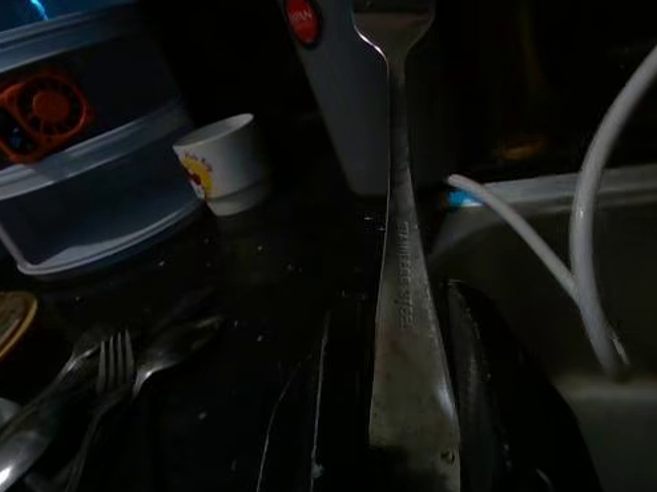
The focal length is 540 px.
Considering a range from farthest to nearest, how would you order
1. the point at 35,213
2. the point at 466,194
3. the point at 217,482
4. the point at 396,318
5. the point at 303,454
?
the point at 35,213 → the point at 466,194 → the point at 217,482 → the point at 396,318 → the point at 303,454

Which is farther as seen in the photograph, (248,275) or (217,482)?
(248,275)

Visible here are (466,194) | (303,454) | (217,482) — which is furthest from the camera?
(466,194)

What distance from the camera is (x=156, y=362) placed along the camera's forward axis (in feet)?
1.071

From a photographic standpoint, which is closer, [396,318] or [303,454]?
[303,454]

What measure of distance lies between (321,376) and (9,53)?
0.463m

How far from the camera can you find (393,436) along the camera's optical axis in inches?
3.33

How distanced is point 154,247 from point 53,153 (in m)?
0.117

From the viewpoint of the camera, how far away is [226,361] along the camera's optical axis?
0.323m

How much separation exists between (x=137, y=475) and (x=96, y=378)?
0.089 metres

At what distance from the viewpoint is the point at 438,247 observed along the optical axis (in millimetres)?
348

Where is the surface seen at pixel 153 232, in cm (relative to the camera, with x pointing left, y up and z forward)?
(16.3, 1.4, 51.5)

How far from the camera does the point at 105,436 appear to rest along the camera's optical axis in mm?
281

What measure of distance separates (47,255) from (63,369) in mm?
208

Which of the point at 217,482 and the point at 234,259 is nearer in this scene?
the point at 217,482

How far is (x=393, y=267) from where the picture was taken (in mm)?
110

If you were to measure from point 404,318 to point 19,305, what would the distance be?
0.411 m

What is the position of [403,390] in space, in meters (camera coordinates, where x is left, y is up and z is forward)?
(-0.012, -0.024, 0.089)

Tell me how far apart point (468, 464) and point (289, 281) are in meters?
0.307

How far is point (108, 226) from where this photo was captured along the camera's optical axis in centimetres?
53.2

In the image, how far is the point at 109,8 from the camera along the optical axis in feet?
1.530

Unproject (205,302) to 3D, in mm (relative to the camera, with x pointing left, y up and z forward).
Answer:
(85, -39, 382)

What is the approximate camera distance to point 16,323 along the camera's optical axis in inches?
15.66
